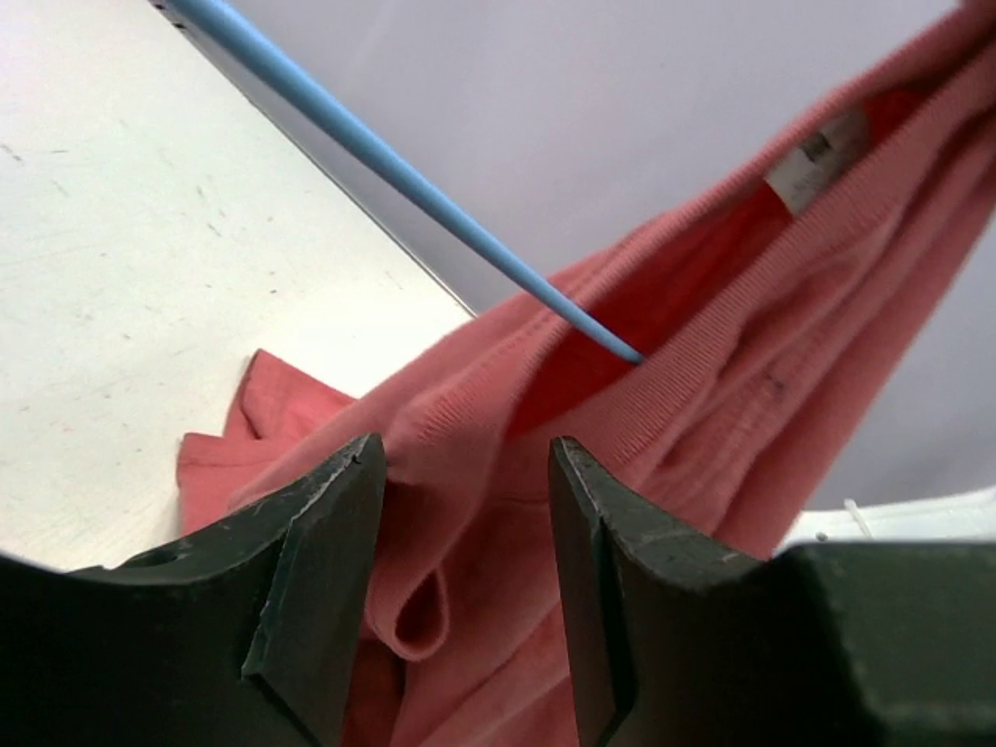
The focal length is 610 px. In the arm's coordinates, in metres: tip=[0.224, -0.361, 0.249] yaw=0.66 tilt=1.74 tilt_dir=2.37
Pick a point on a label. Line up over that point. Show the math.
Label: at (810, 164)
Where the gripper would land: (152, 743)
Offset right in the picture ≈ 0.026 m
Offset up in the picture ≈ 0.030 m
Picture right, in the arm's axes = (cos(yaw), sin(yaw)) = (cos(0.66), sin(0.66)) = (0.790, 0.613)
Picture up, in the arm's axes = (-sin(yaw), cos(yaw)) = (-0.613, 0.790)
Move = offset right × picture right + offset up × picture up = 0.026 × (0.790, 0.613) + 0.030 × (-0.613, 0.790) = (0.002, 0.040) m
Goal = tip + move = (0.224, -0.361) + (0.002, 0.040) = (0.226, -0.321) m
Length of the move = √(0.002² + 0.040²) = 0.040 m
Lined up before the move (within 0.02 m)? 0.040 ≥ 0.02, so no
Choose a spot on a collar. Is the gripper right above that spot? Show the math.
Collar: at (685, 294)
Where the gripper would land: (152, 743)
Offset right in the picture ≈ 0.029 m
Offset up in the picture ≈ 0.029 m
Picture right, in the arm's axes = (cos(yaw), sin(yaw)) = (cos(0.66), sin(0.66)) = (0.790, 0.613)
Picture up, in the arm's axes = (-sin(yaw), cos(yaw)) = (-0.613, 0.790)
Move = offset right × picture right + offset up × picture up = 0.029 × (0.790, 0.613) + 0.029 × (-0.613, 0.790) = (0.005, 0.041) m
Goal = tip + move = (0.224, -0.361) + (0.005, 0.041) = (0.229, -0.320) m
Length of the move = √(0.005² + 0.041²) = 0.041 m
Lined up (within 0.02 m)? 0.041 ≥ 0.02, so no
